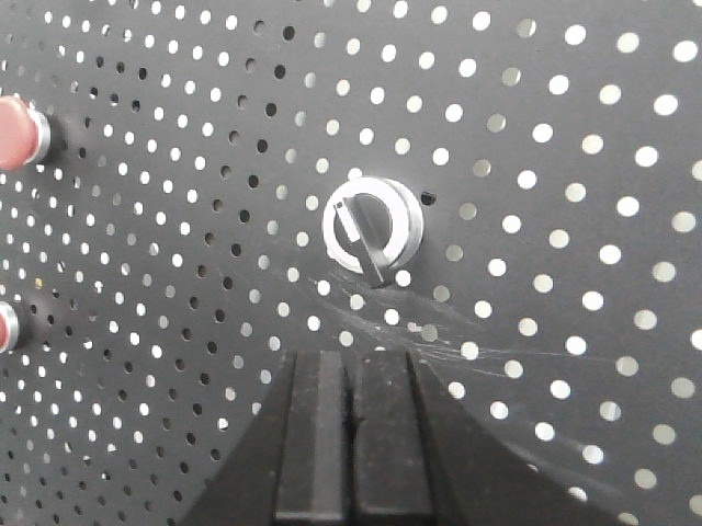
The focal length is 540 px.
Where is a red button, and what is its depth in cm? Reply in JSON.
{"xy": [18, 126], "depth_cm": 30.9}
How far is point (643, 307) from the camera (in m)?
0.187
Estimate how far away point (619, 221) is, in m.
0.190
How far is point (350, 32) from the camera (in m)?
0.230
